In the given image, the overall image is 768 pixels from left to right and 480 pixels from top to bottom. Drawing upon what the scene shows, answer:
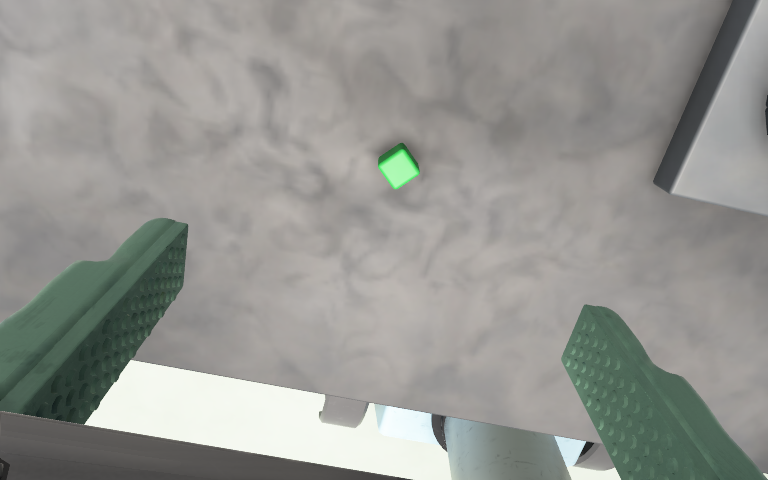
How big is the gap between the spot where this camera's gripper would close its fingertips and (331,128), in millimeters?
142

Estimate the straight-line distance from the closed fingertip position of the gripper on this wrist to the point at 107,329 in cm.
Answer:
7.3

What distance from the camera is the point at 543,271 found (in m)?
0.303

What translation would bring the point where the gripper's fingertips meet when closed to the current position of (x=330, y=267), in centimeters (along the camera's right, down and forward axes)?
(-3.0, 0.0, 15.0)

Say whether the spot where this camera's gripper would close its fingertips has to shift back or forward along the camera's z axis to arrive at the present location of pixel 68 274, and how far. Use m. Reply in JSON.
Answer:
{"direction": "back", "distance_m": 0.044}

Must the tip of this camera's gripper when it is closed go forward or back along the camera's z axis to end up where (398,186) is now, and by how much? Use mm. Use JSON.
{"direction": "forward", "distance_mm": 115}

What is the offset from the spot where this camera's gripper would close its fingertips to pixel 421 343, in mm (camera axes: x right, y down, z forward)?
(22, 47, 170)

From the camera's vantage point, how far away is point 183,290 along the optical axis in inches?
12.11

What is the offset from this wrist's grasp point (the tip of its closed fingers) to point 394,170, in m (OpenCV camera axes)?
(0.005, -0.049, 0.111)

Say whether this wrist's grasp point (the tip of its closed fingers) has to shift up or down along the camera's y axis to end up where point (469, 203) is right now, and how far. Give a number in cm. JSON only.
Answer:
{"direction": "up", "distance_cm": 3.5}

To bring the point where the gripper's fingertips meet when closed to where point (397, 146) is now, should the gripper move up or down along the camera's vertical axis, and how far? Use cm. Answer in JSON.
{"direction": "up", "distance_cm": 6.2}

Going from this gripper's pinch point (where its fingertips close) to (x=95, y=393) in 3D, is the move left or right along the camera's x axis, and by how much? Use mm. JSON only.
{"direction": "left", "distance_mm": 55}

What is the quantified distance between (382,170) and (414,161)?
0.056 feet

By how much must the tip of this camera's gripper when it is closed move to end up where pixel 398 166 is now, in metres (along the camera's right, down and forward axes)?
(0.007, -0.051, 0.110)

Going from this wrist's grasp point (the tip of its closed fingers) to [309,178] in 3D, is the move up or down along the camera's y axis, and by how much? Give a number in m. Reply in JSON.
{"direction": "up", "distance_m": 0.048}

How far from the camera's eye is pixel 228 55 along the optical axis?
257 millimetres

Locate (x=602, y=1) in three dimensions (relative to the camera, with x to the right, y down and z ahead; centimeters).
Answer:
(10.1, -11.0, 24.8)

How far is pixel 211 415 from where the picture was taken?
1.332 metres

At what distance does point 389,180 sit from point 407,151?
0.055ft

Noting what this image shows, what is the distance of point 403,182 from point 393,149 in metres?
0.018
